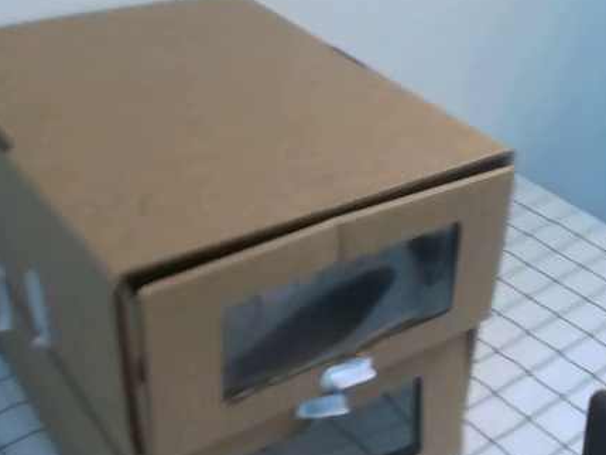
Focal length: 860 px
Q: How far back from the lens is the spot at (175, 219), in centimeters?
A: 43.4 centimetres
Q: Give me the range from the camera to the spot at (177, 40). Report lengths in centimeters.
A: 63.5 centimetres
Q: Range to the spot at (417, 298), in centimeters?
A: 51.6 centimetres
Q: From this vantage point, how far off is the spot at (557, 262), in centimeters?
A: 88.4 centimetres
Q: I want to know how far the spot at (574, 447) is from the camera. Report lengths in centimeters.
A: 66.6 centimetres
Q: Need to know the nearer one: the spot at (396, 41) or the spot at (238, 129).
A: the spot at (238, 129)
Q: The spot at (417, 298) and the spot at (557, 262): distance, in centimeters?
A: 41.7 centimetres
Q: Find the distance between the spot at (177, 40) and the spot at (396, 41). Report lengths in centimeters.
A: 28.9 centimetres
